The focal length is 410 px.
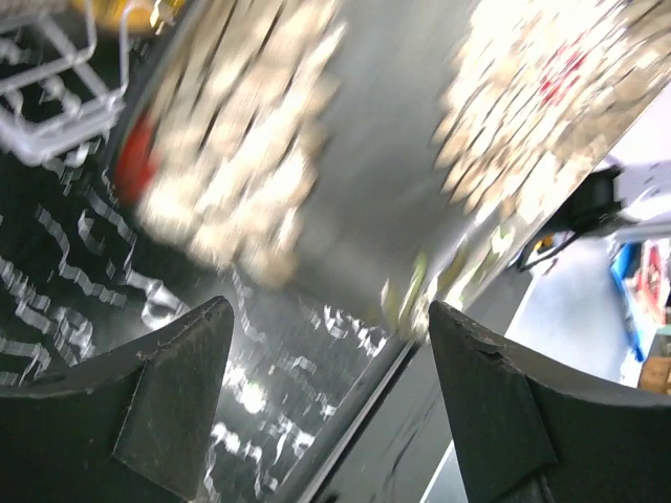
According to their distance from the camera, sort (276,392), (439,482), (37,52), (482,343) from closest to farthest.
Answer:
1. (482,343)
2. (37,52)
3. (276,392)
4. (439,482)

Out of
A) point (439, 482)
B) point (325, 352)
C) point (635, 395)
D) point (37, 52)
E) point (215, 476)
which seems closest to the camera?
point (635, 395)

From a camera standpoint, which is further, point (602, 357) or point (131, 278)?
point (602, 357)

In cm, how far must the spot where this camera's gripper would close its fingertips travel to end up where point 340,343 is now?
26.7

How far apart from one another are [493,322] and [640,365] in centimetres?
61.5

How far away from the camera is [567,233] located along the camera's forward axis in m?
0.621

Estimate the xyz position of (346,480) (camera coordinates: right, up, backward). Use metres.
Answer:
(0.009, -0.219, -0.395)

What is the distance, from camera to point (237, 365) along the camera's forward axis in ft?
1.111

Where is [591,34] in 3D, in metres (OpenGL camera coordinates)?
(0.094, 0.082, -0.149)

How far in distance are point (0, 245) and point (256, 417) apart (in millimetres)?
222

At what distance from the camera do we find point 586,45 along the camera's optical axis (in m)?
0.151

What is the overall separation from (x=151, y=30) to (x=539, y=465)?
364 millimetres

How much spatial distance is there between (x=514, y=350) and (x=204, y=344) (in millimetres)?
84

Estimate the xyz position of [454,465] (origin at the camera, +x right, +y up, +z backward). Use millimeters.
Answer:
(143, -256, -493)

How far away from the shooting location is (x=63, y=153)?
0.907 feet

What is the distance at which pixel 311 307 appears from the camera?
390 millimetres

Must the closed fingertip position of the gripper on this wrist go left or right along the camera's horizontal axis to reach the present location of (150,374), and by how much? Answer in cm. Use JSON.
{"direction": "left", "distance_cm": 3.7}

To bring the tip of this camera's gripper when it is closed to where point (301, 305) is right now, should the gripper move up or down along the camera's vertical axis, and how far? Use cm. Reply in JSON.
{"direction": "down", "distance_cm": 2.8}

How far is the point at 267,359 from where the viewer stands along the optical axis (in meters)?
0.357

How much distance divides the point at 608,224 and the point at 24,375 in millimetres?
655

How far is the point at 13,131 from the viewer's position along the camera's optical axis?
260mm

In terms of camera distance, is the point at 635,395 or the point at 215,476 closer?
the point at 635,395

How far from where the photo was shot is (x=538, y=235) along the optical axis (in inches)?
25.73

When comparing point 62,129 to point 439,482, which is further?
point 439,482

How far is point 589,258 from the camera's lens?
2.652 ft

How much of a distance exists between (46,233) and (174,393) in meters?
0.232

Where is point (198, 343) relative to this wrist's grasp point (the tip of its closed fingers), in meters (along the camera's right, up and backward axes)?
(-0.037, -0.005, 0.036)
